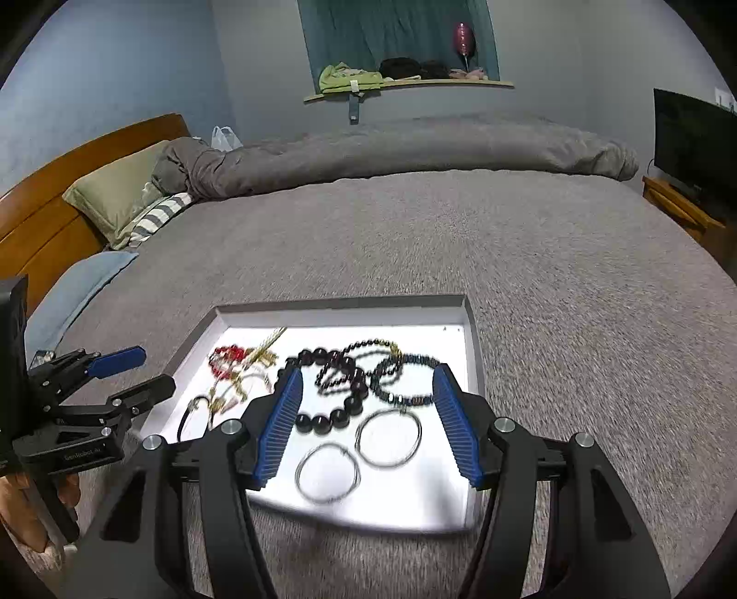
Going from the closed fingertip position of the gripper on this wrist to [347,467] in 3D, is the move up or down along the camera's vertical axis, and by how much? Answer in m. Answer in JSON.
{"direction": "down", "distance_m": 0.079}

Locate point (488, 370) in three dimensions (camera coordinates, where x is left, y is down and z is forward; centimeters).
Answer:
(-10.2, 5.6, 21.4)

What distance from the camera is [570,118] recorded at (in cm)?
144.0

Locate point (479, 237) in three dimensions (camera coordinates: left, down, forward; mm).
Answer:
(-168, -95, 386)

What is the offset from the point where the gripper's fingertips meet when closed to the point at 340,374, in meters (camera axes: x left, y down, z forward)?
(0.022, 0.027, 0.114)

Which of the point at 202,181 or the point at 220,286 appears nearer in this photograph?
the point at 220,286

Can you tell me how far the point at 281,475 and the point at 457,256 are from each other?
0.320 metres

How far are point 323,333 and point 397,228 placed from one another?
24.7 centimetres

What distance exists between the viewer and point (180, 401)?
9.62 inches

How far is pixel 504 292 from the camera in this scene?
0.939 ft

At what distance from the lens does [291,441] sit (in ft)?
0.649

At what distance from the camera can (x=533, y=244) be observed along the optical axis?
0.347 metres

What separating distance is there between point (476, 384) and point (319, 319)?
16.9 centimetres

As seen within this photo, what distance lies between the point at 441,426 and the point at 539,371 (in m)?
0.096

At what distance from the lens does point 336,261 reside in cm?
40.6

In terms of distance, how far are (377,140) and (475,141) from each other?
27.7cm

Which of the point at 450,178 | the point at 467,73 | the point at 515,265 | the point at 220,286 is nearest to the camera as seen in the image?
the point at 515,265

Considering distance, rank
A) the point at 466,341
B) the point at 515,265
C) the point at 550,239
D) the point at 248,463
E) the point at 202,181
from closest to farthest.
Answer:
1. the point at 248,463
2. the point at 466,341
3. the point at 515,265
4. the point at 550,239
5. the point at 202,181

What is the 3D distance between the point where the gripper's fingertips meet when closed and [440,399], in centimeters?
3.7

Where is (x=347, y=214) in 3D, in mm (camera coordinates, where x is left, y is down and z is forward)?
(34, -177, 547)

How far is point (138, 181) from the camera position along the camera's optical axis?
843 mm

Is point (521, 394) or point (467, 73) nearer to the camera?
point (521, 394)

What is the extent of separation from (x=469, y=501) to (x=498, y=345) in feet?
0.460

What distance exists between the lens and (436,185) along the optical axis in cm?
59.2

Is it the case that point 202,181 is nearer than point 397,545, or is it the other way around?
point 397,545

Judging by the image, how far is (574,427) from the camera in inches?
5.88

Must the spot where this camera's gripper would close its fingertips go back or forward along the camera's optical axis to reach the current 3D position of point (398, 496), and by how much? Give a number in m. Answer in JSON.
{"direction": "forward", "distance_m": 0.021}
